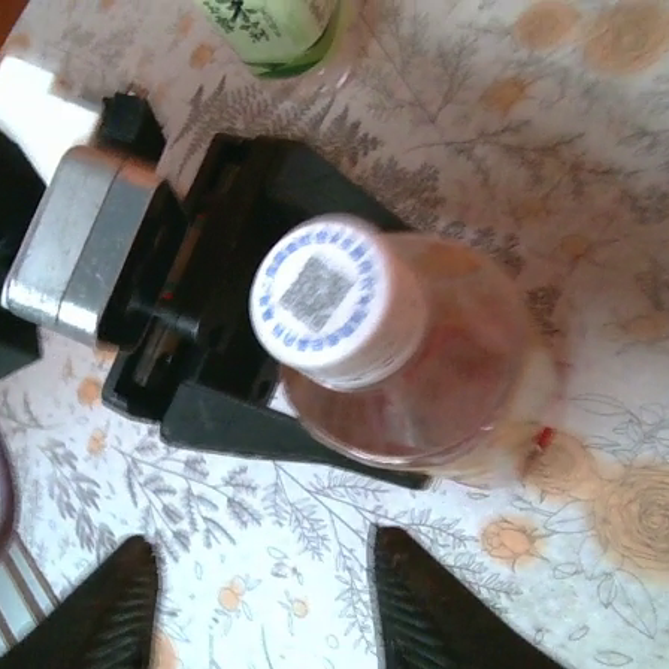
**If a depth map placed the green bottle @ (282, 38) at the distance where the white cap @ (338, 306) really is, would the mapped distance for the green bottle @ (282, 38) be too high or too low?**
too low

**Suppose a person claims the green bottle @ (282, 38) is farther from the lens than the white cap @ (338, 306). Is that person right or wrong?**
right

